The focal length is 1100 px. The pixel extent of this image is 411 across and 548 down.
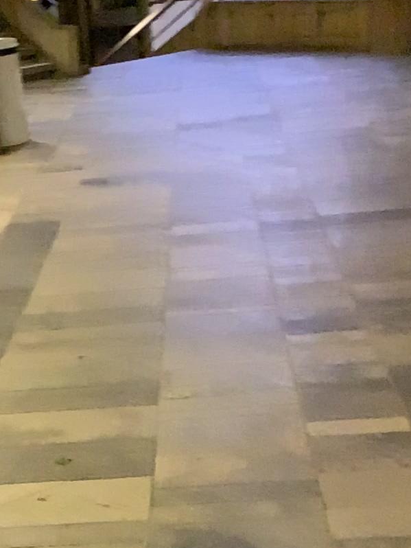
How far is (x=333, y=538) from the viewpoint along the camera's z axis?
264 cm

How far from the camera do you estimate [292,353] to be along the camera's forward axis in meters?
3.83

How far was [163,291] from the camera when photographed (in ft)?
15.1

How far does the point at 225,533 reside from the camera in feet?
8.85

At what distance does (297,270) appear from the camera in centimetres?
473

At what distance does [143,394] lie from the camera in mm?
3573

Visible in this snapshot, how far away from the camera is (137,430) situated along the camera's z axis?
10.8 ft
